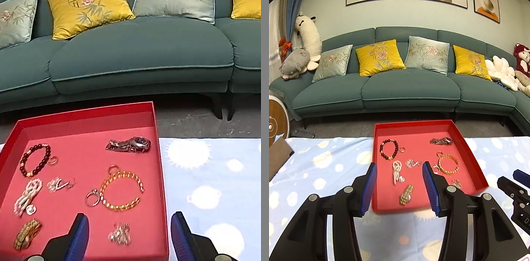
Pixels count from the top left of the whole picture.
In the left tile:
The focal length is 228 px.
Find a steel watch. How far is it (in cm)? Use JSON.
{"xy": [130, 145], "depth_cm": 33.2}
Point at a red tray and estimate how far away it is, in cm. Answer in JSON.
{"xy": [88, 143], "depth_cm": 37.0}
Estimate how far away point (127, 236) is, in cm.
24.4
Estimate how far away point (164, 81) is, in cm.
79.5
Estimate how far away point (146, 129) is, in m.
0.37
